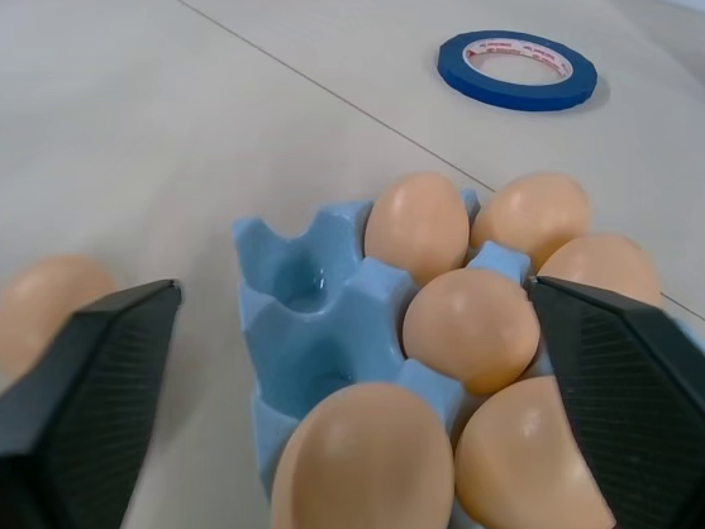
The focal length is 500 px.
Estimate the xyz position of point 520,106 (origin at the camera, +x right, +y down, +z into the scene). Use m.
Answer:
(0.123, -0.116, 0.372)

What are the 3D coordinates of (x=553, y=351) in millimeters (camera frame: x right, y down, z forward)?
(38, 16, 95)

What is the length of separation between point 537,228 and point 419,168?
114 mm

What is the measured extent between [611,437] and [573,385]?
0.50 inches

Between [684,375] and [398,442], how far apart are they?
0.213 feet

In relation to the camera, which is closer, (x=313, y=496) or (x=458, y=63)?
(x=313, y=496)

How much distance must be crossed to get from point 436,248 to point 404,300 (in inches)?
1.04

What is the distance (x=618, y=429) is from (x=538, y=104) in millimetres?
341

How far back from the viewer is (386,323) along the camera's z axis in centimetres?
17.8

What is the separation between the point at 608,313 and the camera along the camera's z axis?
0.077 meters

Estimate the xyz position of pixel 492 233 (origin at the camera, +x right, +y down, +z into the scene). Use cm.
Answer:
(5.8, -1.3, 20.9)

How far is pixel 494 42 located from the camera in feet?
1.444

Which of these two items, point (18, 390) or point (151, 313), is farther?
point (151, 313)

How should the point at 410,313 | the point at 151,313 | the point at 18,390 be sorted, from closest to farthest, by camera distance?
1. the point at 18,390
2. the point at 151,313
3. the point at 410,313

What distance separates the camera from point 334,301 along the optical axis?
0.188 meters

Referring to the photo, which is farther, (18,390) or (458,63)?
(458,63)

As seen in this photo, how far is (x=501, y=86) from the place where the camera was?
1.247 feet

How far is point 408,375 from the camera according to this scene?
6.40 inches

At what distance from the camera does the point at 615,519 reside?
0.244ft

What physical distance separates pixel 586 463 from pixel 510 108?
0.338 m

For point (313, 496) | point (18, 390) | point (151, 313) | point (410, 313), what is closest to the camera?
point (18, 390)

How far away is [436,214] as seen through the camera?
20.6cm

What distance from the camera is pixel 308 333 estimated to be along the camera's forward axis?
0.607 ft
